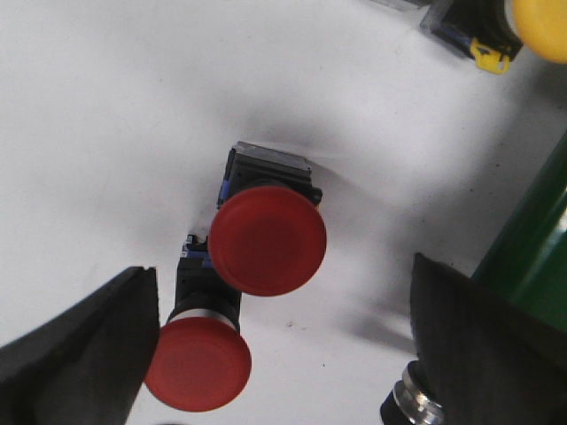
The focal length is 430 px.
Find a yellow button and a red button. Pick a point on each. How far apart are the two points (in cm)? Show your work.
Yellow button: at (540, 19), depth ~ 12.4 cm
Red button: at (268, 235), depth ~ 13.8 cm
Gap in the image plane ~ 10.0 cm
Depth gap = 13.8 - 12.4 = 1.4 cm
Distance = sqrt(gap in the image plane**2 + depth gap**2) = sqrt(10.0**2 + 1.4**2) = 10.1 cm
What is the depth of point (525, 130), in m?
0.210
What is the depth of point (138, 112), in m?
0.197
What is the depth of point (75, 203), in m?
0.209
